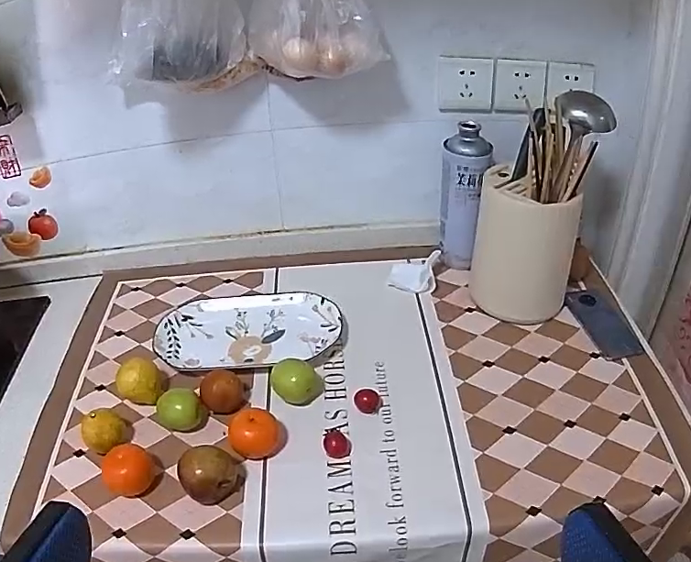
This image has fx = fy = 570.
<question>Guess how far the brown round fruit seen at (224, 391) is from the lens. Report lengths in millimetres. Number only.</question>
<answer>673</answer>
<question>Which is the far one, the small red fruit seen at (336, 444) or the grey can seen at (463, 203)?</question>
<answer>grey can</answer>
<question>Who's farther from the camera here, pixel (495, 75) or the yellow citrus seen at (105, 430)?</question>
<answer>pixel (495, 75)</answer>
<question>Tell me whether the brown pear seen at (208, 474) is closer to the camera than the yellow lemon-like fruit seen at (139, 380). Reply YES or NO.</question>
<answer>YES.</answer>
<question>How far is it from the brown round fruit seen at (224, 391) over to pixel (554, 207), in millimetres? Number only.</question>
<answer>482</answer>
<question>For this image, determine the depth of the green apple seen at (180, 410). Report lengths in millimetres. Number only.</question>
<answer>654</answer>
